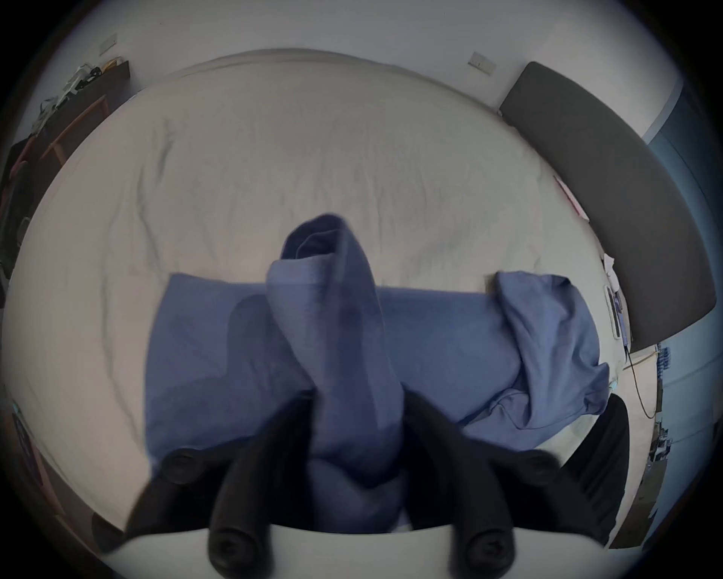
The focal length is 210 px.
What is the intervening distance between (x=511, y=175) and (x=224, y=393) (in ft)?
1.876

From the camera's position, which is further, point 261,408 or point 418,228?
point 418,228

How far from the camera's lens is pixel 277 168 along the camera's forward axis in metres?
0.184

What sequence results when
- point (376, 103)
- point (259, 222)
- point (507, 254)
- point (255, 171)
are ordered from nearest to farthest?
point (259, 222), point (255, 171), point (507, 254), point (376, 103)

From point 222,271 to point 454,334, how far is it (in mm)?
184

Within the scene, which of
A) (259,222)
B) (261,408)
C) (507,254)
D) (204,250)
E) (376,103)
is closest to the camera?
(261,408)

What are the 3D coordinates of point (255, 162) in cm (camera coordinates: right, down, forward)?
(-11.3, -13.5, 18.2)

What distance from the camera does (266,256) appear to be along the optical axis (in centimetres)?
14.6

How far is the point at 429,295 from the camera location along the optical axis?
6.60 inches

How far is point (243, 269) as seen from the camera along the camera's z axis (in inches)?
5.39

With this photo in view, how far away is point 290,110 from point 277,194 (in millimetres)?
213

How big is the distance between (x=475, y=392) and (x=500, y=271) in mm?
128

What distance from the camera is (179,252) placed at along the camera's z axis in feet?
0.419

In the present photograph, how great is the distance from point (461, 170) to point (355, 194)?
0.673 feet

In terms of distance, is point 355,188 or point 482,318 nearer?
point 482,318

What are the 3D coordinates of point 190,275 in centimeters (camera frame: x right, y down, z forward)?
(-12.6, -1.1, 12.4)

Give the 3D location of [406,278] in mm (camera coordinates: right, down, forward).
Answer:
(36, -10, 169)

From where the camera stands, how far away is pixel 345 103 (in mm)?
291

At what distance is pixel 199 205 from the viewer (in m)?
0.148

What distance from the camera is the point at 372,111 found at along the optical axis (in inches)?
11.71

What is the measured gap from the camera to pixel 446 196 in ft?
0.758

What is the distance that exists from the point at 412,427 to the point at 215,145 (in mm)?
324

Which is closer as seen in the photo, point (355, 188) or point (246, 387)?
point (246, 387)
